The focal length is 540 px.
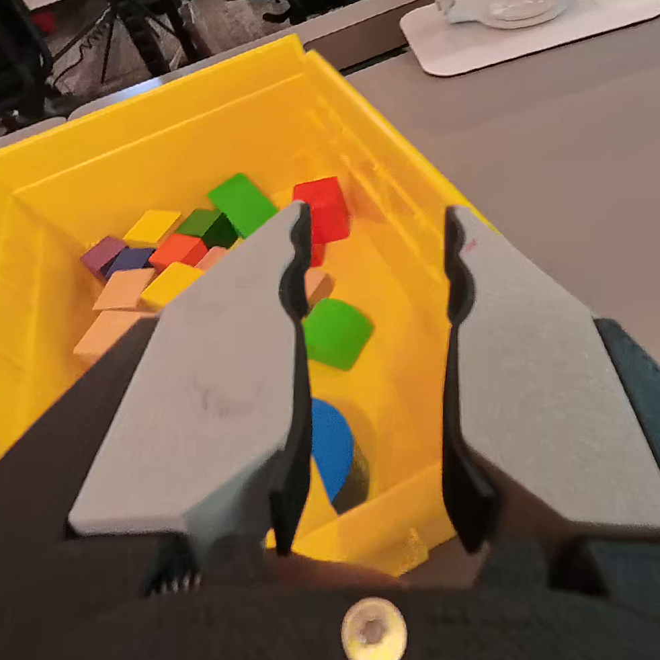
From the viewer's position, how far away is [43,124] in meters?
0.617

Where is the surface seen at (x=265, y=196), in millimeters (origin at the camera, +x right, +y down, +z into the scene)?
(-46, -102, 399)

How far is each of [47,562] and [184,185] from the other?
344 millimetres

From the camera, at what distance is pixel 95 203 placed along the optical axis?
369 mm

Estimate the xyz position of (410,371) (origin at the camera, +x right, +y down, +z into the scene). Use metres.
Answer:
(0.042, 0.018, 0.274)

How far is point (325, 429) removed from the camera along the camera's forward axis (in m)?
0.235

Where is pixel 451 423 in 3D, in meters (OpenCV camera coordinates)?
(0.017, 0.012, 0.076)

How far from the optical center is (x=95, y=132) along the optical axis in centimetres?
34.1

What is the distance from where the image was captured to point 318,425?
0.778ft

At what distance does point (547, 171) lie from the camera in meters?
0.338

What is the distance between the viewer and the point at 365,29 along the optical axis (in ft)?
1.821

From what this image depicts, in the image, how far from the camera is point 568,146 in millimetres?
347

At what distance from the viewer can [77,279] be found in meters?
0.370
